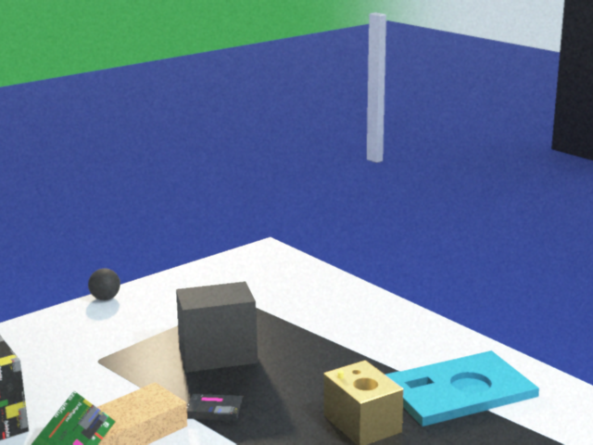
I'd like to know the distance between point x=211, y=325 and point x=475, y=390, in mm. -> Approximately 304 mm.
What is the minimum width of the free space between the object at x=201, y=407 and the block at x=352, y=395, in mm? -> Approximately 91 mm.
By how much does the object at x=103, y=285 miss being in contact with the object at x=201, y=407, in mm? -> Approximately 262 mm.
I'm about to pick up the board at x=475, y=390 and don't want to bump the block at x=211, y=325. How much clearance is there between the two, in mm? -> Approximately 149 mm.
